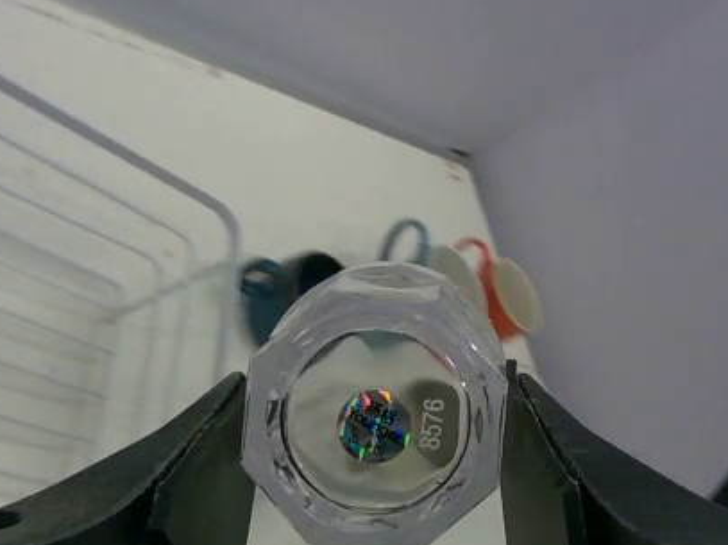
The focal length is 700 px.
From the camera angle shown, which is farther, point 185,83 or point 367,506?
point 185,83

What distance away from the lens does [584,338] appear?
0.918 m

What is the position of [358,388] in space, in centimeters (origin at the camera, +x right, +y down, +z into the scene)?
(-0.1, 2.2, 13.4)

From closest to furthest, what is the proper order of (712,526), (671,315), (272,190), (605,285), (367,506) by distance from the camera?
1. (712,526)
2. (367,506)
3. (272,190)
4. (671,315)
5. (605,285)

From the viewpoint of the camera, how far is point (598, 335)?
35.64 inches

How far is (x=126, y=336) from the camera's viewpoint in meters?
0.480

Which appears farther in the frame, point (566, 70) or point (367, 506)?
point (566, 70)

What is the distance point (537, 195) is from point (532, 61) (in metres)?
0.203

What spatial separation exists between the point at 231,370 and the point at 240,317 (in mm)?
48

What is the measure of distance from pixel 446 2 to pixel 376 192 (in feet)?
0.695

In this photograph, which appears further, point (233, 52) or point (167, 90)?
point (233, 52)

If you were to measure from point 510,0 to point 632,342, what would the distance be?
44.3 centimetres

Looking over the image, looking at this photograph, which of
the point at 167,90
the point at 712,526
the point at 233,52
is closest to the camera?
the point at 712,526

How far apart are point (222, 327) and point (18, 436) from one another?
0.175m

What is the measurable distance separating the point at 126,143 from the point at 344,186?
10.12 inches

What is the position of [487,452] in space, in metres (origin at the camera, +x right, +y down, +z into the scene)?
(0.024, 0.034, 0.130)

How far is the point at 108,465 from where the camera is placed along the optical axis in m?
0.095

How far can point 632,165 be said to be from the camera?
0.903m

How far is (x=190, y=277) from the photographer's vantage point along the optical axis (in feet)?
1.784

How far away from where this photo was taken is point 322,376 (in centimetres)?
13.4

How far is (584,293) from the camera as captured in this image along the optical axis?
92.6 centimetres

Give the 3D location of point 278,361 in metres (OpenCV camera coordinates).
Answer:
(-0.016, 0.017, 0.133)

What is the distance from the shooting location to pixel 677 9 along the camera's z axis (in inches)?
32.60
